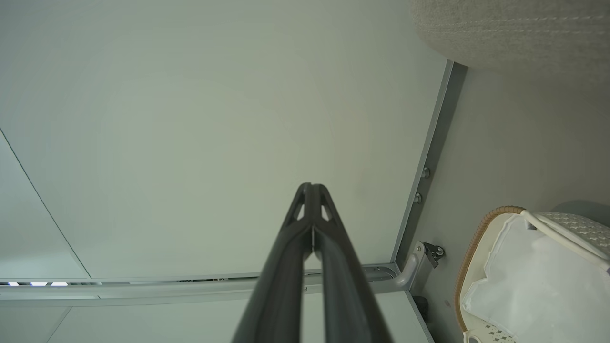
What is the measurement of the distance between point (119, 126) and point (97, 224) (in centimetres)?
35.8

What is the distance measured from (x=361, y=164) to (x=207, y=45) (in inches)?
19.98

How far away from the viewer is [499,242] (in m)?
0.402

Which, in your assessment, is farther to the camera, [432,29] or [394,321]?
[394,321]

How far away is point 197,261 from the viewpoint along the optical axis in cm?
83.0

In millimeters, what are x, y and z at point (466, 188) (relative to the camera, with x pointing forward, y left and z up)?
(625, -439, -48)

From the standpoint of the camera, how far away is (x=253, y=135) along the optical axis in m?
0.632

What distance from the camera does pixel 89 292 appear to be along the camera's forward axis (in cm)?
75.9

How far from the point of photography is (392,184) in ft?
2.447

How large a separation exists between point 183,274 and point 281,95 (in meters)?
0.750

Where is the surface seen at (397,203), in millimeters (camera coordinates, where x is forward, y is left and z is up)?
(787, -313, -111)

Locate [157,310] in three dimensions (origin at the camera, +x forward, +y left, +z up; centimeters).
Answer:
(73.5, 47.8, -45.2)

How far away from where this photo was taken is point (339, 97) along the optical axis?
1.976 ft

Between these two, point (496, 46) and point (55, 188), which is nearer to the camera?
point (496, 46)

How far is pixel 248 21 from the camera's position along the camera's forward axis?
508 mm

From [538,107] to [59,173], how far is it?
115.0 centimetres

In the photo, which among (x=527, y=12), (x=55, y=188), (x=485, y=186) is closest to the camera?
(x=527, y=12)

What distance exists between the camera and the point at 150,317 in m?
0.714

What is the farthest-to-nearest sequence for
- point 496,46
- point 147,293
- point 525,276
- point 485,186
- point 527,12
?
point 147,293
point 485,186
point 525,276
point 496,46
point 527,12

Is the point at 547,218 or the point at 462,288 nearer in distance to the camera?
the point at 547,218

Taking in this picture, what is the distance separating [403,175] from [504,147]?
0.269m

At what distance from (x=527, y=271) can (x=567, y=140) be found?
24.0 centimetres

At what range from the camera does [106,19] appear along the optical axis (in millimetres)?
472
